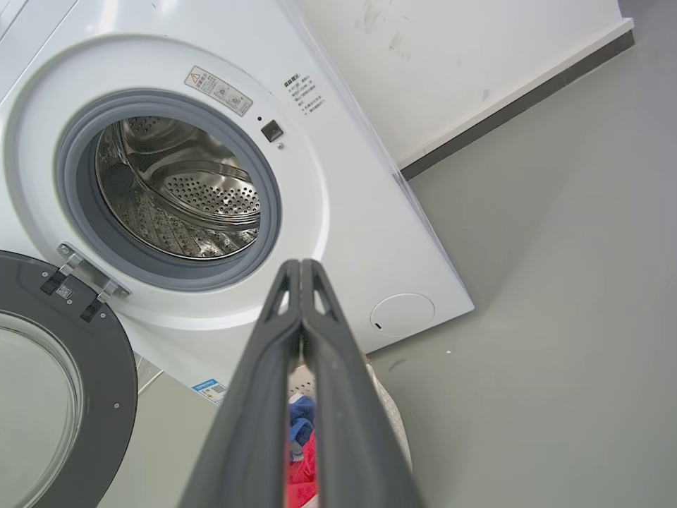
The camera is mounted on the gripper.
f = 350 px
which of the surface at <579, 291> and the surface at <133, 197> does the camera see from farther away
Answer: As for the surface at <579, 291> and the surface at <133, 197>, the farther away is the surface at <133, 197>.
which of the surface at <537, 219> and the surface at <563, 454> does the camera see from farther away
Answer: As for the surface at <537, 219> and the surface at <563, 454>, the farther away is the surface at <537, 219>.
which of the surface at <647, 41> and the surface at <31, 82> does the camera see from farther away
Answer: As for the surface at <647, 41> and the surface at <31, 82>, the farther away is the surface at <647, 41>.
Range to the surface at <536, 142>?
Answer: Measured from the camera, the surface at <536, 142> is 91.5 cm away.
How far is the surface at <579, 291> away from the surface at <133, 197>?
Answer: The segment joining the surface at <579, 291> and the surface at <133, 197> has a length of 93.3 cm.
